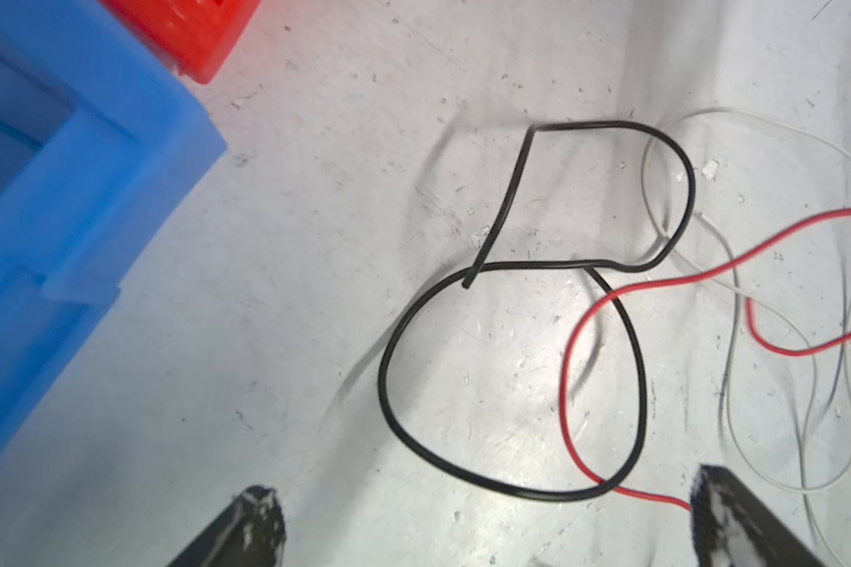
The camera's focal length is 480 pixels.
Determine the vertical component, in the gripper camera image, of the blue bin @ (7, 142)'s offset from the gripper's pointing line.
5.3 cm up.
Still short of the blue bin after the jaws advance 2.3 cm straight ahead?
Yep.
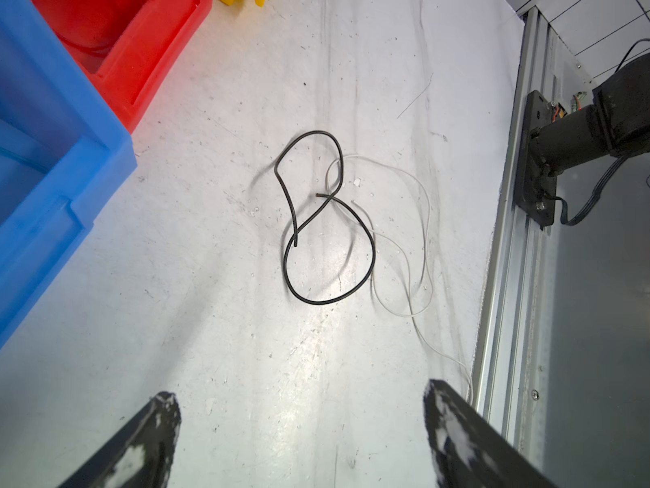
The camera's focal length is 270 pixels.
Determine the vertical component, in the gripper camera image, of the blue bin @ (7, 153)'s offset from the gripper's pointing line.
6.3 cm up.
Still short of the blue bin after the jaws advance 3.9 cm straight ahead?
Yep.
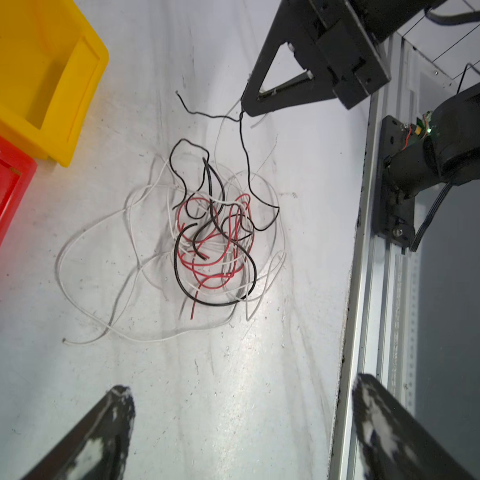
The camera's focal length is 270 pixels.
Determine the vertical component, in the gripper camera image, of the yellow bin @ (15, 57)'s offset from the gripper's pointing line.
11.7 cm up.
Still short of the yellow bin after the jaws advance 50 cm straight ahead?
Nope.
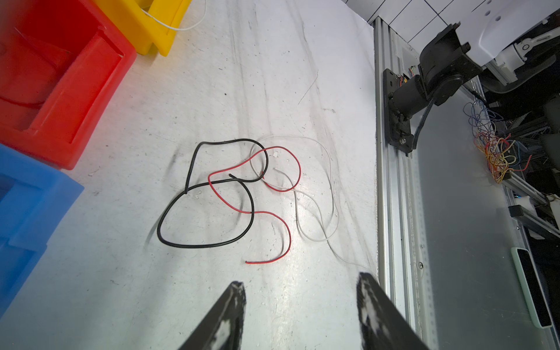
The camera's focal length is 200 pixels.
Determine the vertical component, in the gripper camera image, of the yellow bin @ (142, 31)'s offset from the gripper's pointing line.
11.7 cm up.
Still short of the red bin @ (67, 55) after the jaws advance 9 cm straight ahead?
Yep.
